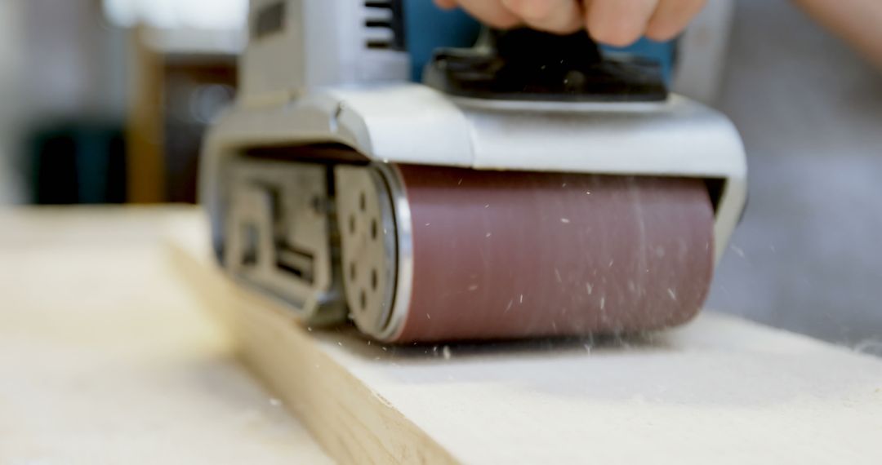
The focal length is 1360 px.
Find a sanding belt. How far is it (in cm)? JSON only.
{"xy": [554, 254], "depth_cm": 33.1}
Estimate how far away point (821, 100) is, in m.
0.420
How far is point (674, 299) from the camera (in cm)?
34.2
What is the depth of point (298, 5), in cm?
37.4
